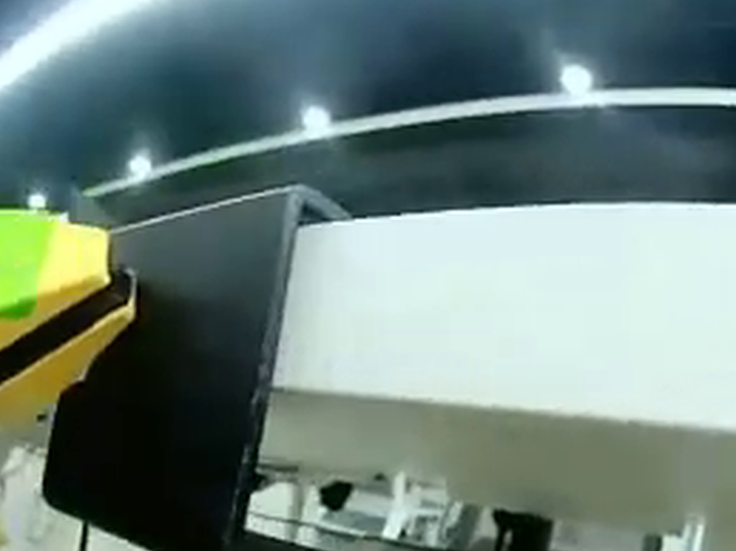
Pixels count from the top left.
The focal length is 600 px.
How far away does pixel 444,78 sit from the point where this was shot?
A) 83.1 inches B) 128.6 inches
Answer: B
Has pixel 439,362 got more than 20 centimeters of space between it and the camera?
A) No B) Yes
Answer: A
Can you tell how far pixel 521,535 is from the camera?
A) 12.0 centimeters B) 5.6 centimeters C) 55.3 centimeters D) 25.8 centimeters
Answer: C
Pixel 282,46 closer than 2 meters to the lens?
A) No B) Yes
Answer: A
